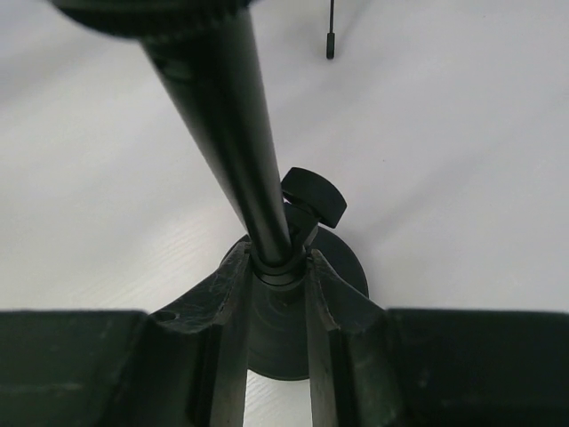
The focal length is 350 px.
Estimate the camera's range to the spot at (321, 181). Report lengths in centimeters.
around 13.8 cm
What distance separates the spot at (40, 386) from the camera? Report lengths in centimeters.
around 3.0 cm
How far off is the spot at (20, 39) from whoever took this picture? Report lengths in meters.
around 0.368 m
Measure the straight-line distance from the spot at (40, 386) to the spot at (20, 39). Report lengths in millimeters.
around 471 mm
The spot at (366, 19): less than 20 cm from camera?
nope
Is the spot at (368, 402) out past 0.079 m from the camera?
nope
